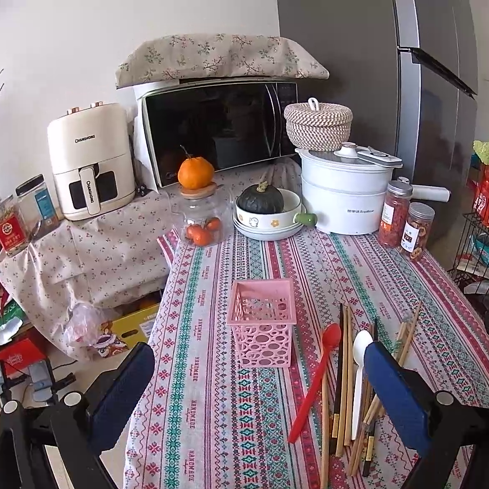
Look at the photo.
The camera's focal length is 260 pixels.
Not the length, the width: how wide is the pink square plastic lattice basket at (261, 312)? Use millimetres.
~75 mm.
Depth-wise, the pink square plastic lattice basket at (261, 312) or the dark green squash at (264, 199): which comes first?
The pink square plastic lattice basket.
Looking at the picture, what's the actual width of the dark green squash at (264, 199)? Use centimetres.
~10.1 cm.
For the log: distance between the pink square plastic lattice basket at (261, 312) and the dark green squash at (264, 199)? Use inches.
~11.0 in.
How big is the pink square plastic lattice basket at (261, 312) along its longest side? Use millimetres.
~117 mm.
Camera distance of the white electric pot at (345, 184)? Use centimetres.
~49.0 cm.
